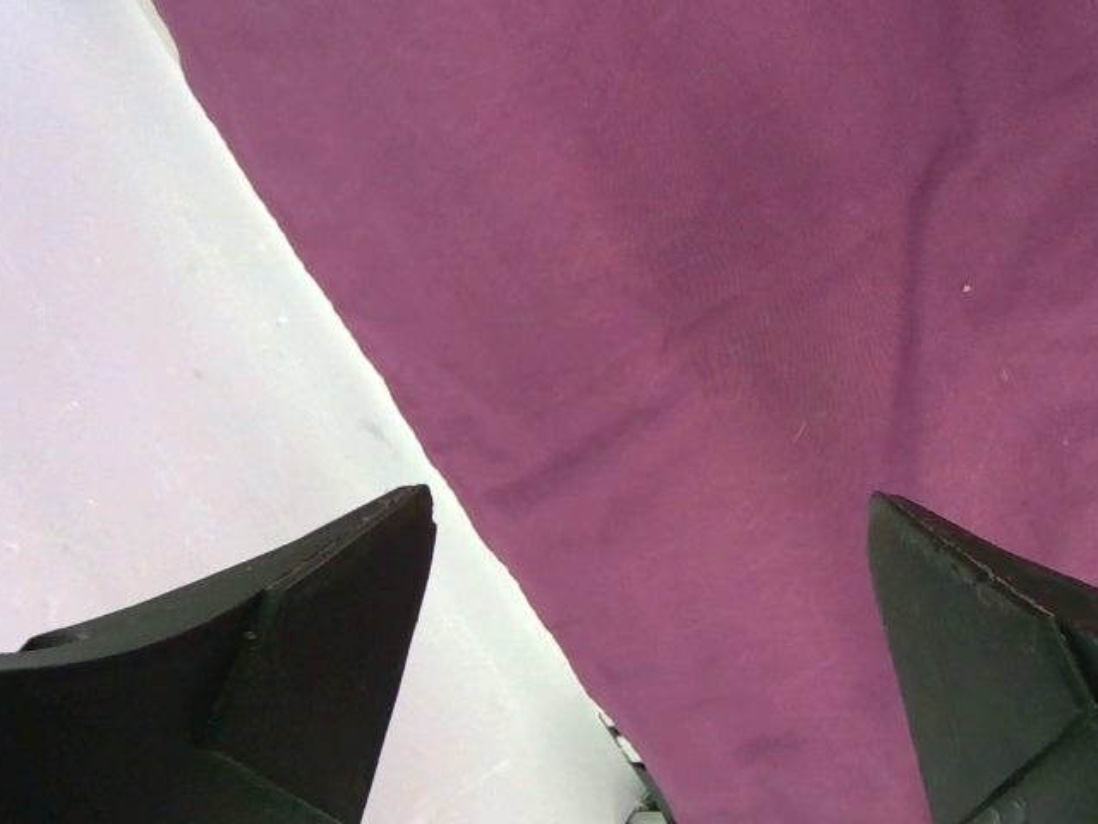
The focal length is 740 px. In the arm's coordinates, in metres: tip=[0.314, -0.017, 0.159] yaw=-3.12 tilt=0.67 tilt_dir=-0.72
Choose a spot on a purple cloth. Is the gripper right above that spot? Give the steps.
Purple cloth: pixel (764, 258)
Where the gripper would land: (854, 318)
Gap right in the picture ≈ -0.035 m
Gap up in the picture ≈ 0.018 m
Picture right, in the arm's axes = (cos(yaw), sin(yaw)) = (cos(-3.12), sin(-3.12)) = (-1.000, -0.022)
Picture up, in the arm's axes = (-sin(yaw), cos(yaw)) = (0.022, -1.000)
Move = gap right × picture right + gap up × picture up = -0.035 × (-1.000, -0.022) + 0.018 × (0.022, -1.000) = (0.035, -0.017) m
New position = tip + move = (0.314, -0.017) + (0.035, -0.017) = (0.349, -0.034) m
Distance to move = √(0.035² + (-0.017)²) = 0.039 m
Lined up (within 0.02 m)? 0.039 ≥ 0.02, so no
